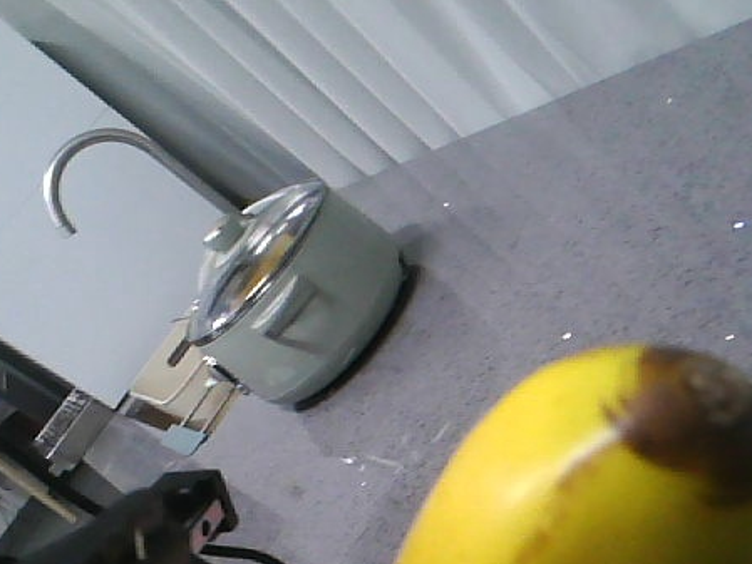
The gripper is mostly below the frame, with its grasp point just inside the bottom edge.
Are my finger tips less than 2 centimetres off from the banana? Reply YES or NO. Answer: NO.
